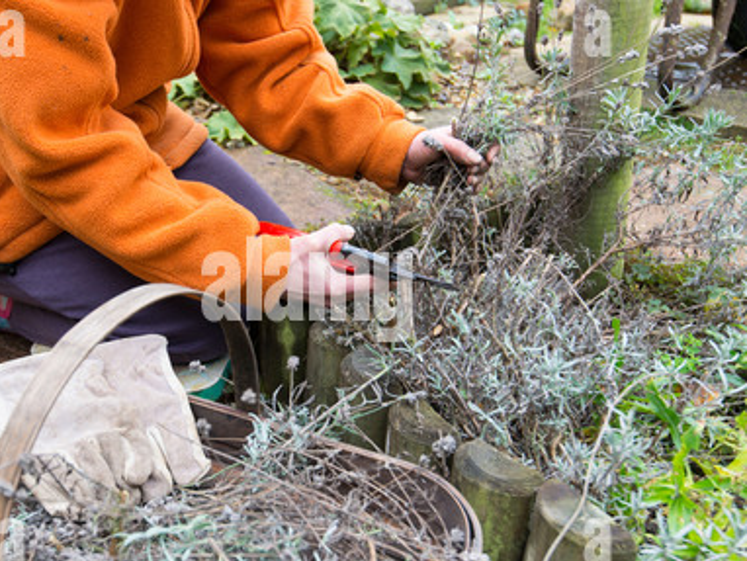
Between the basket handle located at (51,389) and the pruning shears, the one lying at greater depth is the pruning shears.
